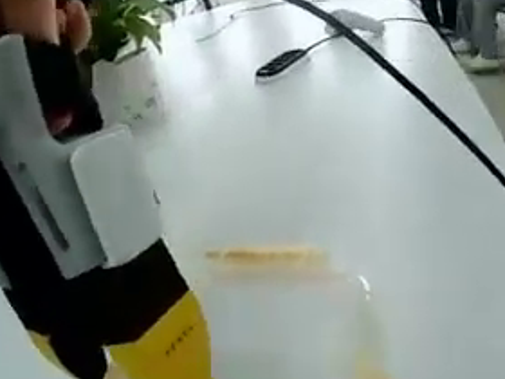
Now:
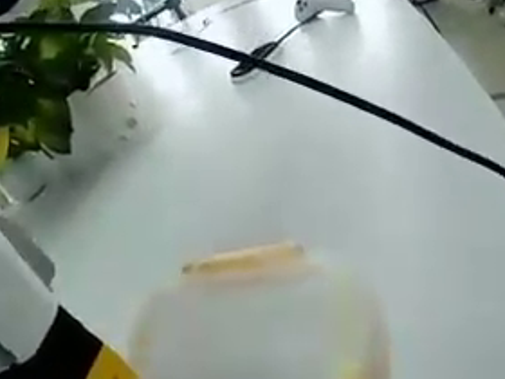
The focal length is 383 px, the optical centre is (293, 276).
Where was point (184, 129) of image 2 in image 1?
[204, 118]
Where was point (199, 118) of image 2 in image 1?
[220, 110]
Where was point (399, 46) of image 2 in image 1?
[423, 75]
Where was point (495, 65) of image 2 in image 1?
[503, 108]
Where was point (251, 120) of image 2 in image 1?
[273, 121]
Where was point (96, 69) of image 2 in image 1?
[125, 42]
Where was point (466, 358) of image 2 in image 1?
[461, 375]
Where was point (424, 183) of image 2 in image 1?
[437, 211]
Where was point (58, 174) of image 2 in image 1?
hidden
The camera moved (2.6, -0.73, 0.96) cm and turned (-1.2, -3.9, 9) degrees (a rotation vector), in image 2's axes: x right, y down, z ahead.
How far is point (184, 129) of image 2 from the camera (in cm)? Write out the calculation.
Match in image 1: (204, 118)
Lens distortion: too large to triangulate
Depth by eye ≈ 50.0 cm
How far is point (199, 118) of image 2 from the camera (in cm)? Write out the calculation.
Match in image 1: (220, 110)
Lens distortion: too large to triangulate
Depth by eye ≈ 50.5 cm
